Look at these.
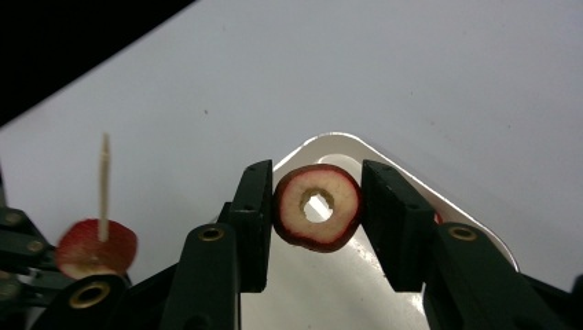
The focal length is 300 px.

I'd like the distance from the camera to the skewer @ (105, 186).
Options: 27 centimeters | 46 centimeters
27 centimeters
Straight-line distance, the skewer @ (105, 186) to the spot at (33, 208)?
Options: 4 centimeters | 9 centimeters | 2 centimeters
9 centimeters
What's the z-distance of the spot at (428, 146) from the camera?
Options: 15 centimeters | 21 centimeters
21 centimeters
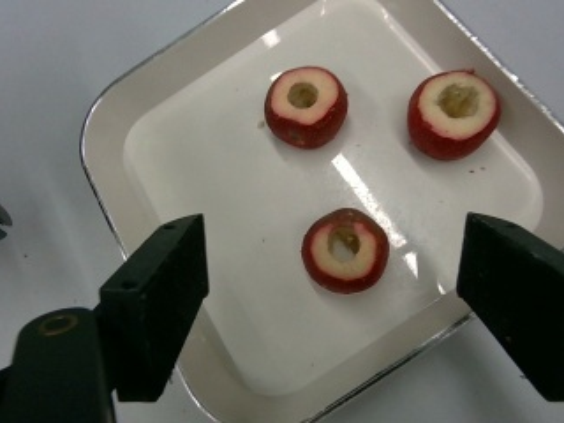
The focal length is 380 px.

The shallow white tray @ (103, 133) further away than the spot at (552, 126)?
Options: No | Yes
Yes
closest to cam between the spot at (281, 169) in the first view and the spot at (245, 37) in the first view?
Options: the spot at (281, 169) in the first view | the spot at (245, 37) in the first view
the spot at (281, 169) in the first view
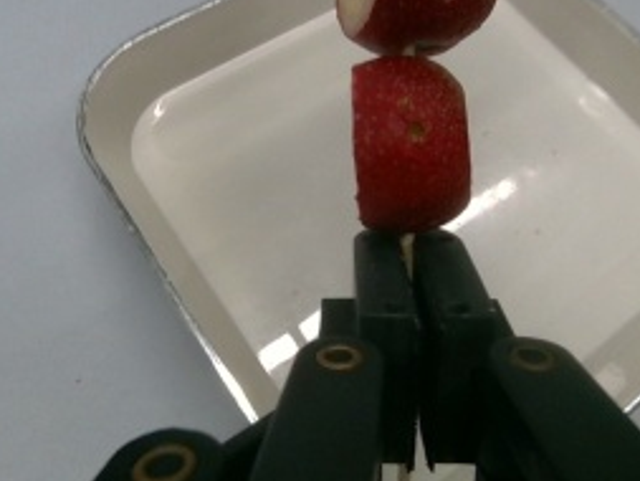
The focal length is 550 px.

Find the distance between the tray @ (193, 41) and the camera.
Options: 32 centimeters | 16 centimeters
16 centimeters
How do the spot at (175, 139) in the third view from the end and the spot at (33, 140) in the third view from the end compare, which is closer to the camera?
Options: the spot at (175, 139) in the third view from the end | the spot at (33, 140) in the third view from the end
the spot at (175, 139) in the third view from the end
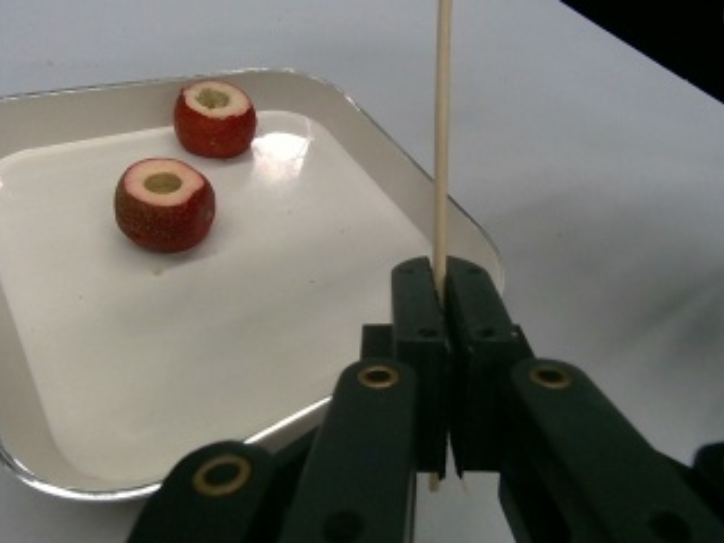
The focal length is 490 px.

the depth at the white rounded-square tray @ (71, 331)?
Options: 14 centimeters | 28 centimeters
14 centimeters
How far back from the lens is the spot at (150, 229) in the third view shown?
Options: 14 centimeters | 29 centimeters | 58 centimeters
14 centimeters
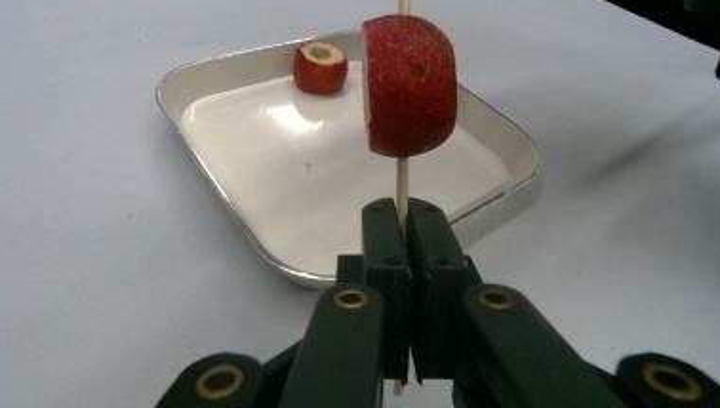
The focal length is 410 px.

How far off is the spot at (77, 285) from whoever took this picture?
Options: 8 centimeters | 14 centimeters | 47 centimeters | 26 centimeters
14 centimeters
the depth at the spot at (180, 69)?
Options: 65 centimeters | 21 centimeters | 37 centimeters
21 centimeters
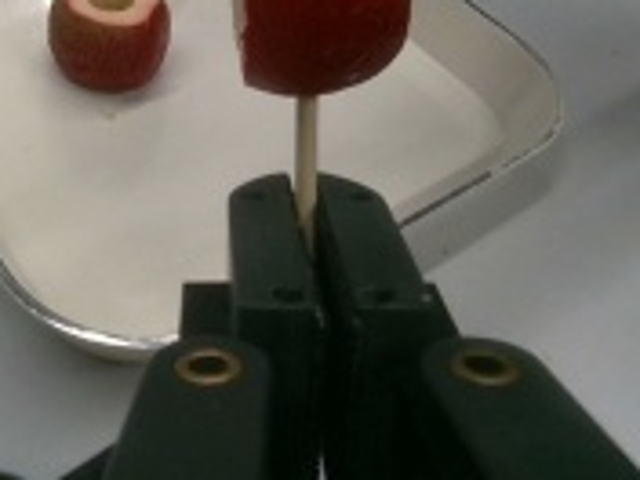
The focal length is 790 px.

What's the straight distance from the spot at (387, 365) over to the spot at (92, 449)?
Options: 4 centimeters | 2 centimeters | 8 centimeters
8 centimeters
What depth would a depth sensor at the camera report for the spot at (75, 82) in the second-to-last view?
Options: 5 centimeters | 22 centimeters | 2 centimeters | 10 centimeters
22 centimeters
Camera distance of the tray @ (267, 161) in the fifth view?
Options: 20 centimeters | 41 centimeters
20 centimeters
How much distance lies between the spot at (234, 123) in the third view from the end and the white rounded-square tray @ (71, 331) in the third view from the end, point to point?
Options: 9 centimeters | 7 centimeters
9 centimeters
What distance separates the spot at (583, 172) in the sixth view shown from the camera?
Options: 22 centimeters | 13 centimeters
22 centimeters
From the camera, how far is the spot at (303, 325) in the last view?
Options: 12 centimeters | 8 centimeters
8 centimeters
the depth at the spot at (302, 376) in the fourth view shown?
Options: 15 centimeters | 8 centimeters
15 centimeters
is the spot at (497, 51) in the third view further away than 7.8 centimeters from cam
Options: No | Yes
Yes
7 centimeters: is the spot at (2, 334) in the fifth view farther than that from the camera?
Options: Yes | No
Yes
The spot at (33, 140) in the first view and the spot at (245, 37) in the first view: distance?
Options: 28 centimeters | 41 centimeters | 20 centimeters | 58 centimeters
28 centimeters
